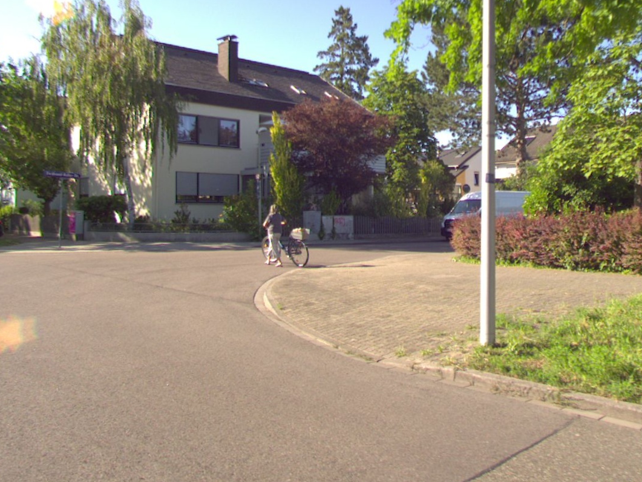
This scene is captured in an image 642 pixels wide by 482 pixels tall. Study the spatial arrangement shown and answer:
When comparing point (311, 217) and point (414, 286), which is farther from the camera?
point (311, 217)

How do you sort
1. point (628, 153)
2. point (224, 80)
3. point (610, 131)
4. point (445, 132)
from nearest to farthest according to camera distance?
point (628, 153) → point (610, 131) → point (224, 80) → point (445, 132)

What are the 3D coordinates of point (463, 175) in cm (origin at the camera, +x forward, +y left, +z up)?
(7136, -1732, 766)

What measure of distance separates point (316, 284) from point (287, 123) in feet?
57.4

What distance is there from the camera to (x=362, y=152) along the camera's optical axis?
27.0m

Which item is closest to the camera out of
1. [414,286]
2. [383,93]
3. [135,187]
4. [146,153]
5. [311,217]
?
[414,286]

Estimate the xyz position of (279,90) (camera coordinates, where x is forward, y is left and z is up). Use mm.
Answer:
(35858, 2463, 8701)

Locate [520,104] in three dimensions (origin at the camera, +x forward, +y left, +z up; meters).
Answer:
(36.18, -12.44, 8.27)

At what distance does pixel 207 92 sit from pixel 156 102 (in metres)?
5.68

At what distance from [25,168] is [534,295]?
3110cm

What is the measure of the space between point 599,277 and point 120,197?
25369 mm

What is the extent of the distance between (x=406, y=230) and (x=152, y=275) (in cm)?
1783

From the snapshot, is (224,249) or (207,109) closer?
(224,249)

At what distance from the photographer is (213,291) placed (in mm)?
11824

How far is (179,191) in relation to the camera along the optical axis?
29612mm

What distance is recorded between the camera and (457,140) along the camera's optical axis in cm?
4071

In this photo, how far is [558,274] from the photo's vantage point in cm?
1250

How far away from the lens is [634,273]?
1147 cm

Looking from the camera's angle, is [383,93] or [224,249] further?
[383,93]

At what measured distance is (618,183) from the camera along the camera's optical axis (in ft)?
55.6

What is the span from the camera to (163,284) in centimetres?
1287

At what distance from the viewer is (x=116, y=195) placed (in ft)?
105

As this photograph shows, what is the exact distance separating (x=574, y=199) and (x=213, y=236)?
14072 mm
